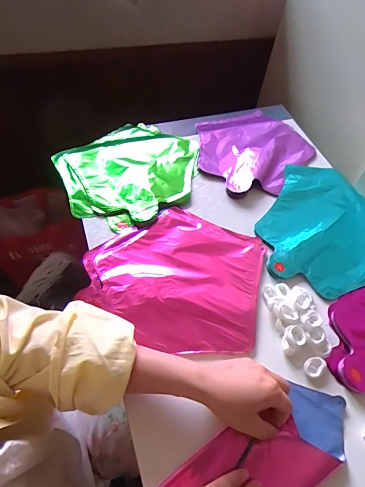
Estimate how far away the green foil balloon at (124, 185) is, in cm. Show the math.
Edges: (68, 200), (199, 147)
Physical size: about 25.6 cm
Size in the image = sqrt((199 - 68)^2 + (200 - 147)^2) = 141 px
Focal length: about 320 px
Depth = focal length * physical size / size in the image = 320 * 25.6 / 141 = 58.1 cm
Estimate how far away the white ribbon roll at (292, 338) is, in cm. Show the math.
Edges: (291, 324), (291, 356)
Physical size: about 4.0 cm
Size in the image = 356 - 324 = 32 px
Depth = focal length * physical size / size in the image = 320 * 4.0 / 32 = 40.0 cm
